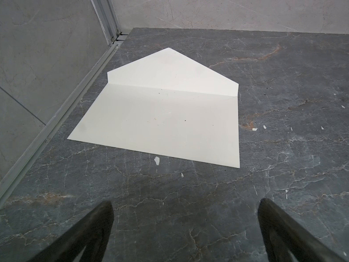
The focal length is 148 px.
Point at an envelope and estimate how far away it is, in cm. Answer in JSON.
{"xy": [164, 124], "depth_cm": 20.3}
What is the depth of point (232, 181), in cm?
15.8
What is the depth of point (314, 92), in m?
0.229
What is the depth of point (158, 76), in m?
0.236
